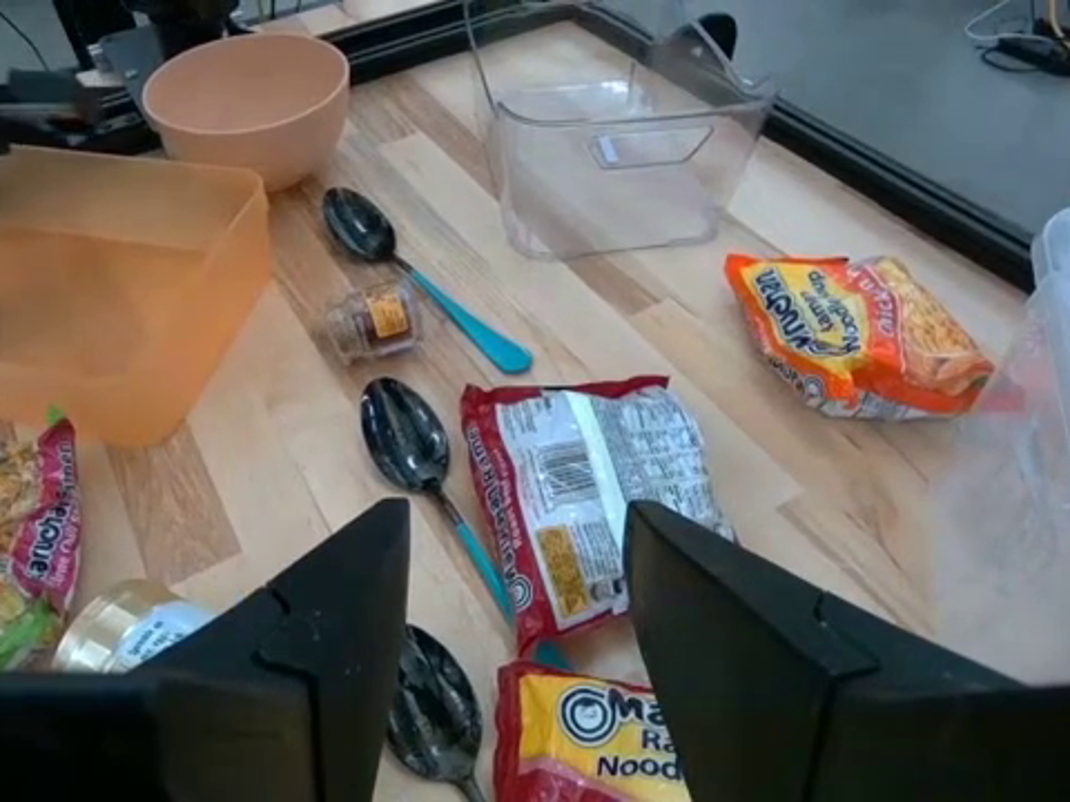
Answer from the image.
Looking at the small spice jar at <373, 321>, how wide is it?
5.4 cm
